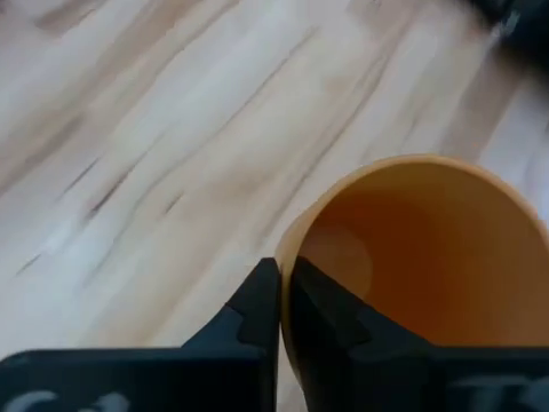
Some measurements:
which one closer to camera, pixel (133, 183) or pixel (530, 85)?
Should be pixel (133, 183).
Estimate how far from the lens pixel (122, 25) is.
It's 26.5 cm away.
Between pixel (368, 117) and pixel (286, 72), how far is it?
I'd say 7.8 cm.
please estimate depth for pixel (368, 117)
Pixel (368, 117) sits about 31.5 cm away.
Estimate how far from the lens pixel (41, 144) is.
Somewhere near 23.0 cm.
Distance of pixel (286, 72) from camera < 70 cm?
yes
Looking at this photo, what's the depth of pixel (146, 23)?
It's 27.2 cm away.
Next, the distance between pixel (133, 183) and pixel (530, 85).
Around 38.9 cm.
